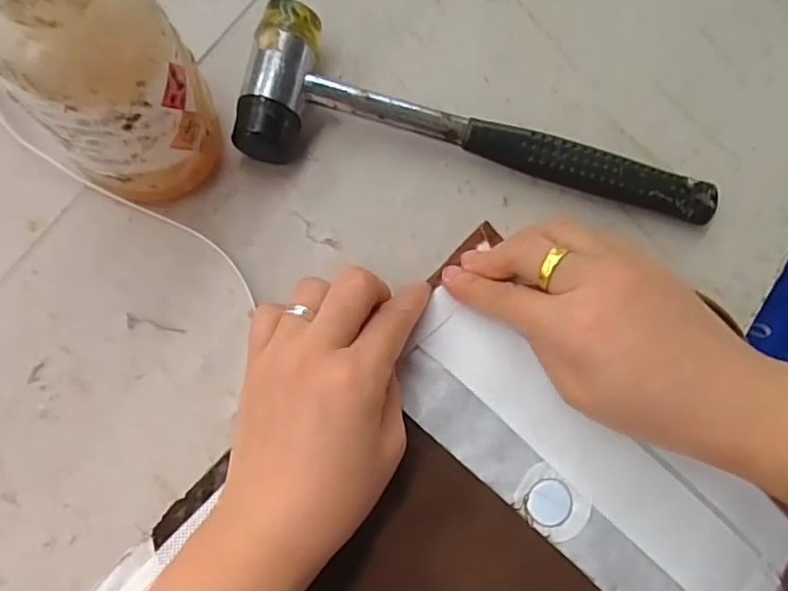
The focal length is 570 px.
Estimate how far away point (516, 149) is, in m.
0.27
